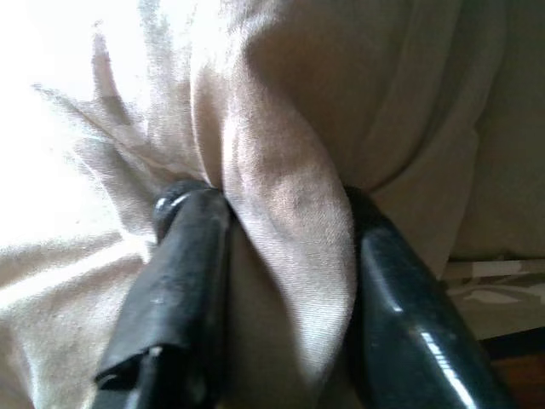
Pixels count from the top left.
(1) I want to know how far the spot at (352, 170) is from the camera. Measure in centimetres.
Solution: 9 centimetres.
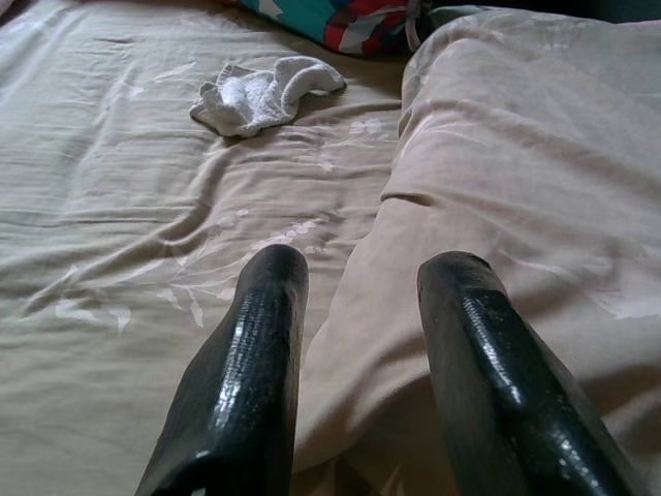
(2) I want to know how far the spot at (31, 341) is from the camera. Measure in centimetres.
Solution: 31 centimetres.
